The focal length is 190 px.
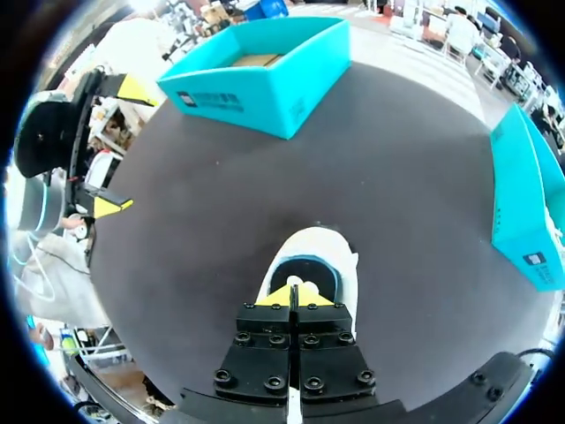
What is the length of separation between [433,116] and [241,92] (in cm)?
37.4

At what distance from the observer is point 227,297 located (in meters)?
0.24

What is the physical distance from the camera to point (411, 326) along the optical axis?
7.43 inches

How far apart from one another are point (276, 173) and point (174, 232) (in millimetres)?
216

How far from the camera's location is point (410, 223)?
22.7 cm

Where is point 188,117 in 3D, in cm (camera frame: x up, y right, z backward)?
(26.1, -27.9, -37.8)

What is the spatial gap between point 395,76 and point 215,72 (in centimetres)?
40.5

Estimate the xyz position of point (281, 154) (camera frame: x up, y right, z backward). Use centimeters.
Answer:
(10.3, -2.2, -29.0)

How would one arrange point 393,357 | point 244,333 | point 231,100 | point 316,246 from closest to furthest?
point 244,333, point 316,246, point 393,357, point 231,100

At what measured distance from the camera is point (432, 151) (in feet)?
0.81

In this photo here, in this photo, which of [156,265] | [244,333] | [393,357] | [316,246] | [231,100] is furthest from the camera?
[156,265]

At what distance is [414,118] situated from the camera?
270 millimetres

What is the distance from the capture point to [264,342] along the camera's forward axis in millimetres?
63

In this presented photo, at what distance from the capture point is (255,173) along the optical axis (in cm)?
28.8

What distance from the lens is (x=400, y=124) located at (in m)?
0.27

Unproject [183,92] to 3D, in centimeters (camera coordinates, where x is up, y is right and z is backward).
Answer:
(26.4, -23.6, -27.3)

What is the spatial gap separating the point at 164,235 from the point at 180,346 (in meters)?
0.22

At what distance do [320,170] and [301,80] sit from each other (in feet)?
0.47

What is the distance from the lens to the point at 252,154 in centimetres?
30.0

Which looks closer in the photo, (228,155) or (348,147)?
(348,147)

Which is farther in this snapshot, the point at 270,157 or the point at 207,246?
the point at 270,157

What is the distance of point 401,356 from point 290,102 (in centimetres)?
40.3

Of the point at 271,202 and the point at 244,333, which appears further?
the point at 271,202
